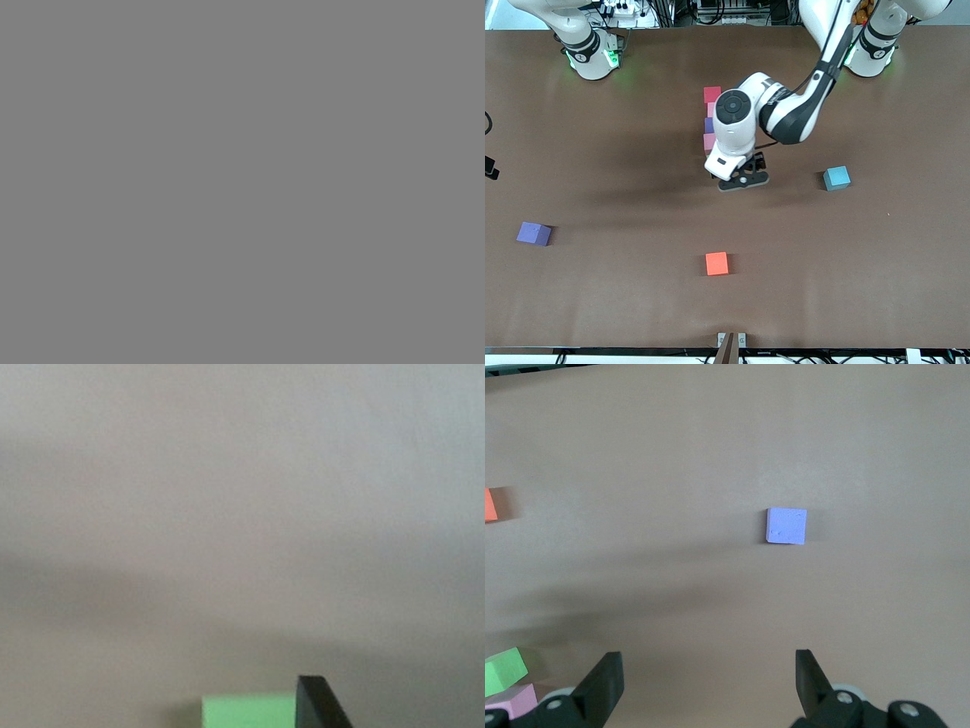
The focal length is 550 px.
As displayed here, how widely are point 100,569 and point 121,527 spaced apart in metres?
0.027

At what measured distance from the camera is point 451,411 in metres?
0.306

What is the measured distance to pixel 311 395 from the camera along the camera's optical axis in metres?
0.297

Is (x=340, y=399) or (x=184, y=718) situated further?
(x=184, y=718)

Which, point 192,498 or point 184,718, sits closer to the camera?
point 192,498

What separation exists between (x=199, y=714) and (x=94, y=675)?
0.215 ft

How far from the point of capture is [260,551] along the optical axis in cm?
31.1

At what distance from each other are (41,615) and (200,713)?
0.355 ft

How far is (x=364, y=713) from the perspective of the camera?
13.18 inches

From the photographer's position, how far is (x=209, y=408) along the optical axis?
0.962 feet

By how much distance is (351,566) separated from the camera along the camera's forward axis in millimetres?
317

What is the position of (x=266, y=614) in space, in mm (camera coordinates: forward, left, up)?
(319, -13, -38)

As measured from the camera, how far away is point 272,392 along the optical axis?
11.60 inches

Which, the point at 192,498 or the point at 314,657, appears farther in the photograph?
the point at 314,657

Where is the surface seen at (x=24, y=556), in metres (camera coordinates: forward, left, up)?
(0.300, 0.124, -0.006)

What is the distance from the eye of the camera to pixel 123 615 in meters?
0.312

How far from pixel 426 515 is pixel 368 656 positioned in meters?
0.086

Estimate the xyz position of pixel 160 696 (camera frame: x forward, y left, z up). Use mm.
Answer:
(323, 49, -87)

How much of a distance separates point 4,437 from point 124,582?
0.347ft

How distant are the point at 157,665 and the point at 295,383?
177mm

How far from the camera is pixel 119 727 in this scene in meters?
0.324
